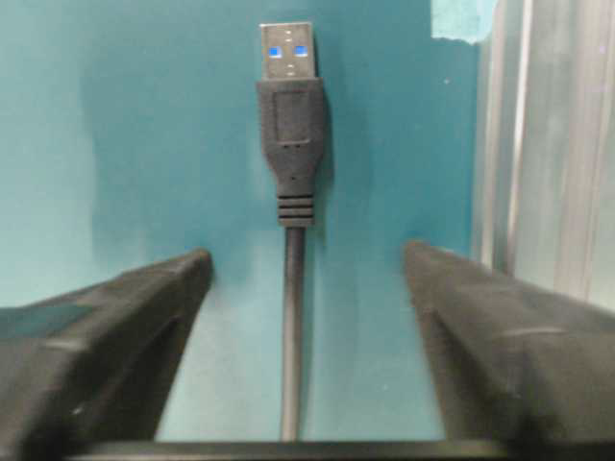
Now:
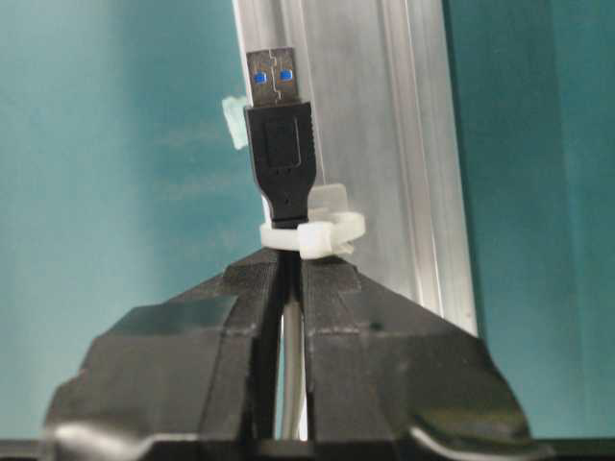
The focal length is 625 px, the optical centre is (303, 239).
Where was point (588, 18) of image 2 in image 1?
out of view
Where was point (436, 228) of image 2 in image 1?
out of view
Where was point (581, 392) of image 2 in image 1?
out of view
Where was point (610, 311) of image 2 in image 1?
out of view
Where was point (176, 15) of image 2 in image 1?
[394, 247]
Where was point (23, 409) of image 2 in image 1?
out of view
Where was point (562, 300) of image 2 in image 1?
out of view
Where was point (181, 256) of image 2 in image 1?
out of view
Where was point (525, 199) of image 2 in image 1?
out of view
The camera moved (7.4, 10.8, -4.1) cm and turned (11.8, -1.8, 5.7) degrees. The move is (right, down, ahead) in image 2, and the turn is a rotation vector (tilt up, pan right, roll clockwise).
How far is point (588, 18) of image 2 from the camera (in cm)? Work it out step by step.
Match in image 1: out of view, so can't triangulate
Depth by eye ≈ 21.1 cm
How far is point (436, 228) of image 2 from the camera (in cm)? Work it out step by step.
Match in image 1: out of view, so can't triangulate
Depth by eye ≈ 19.2 cm
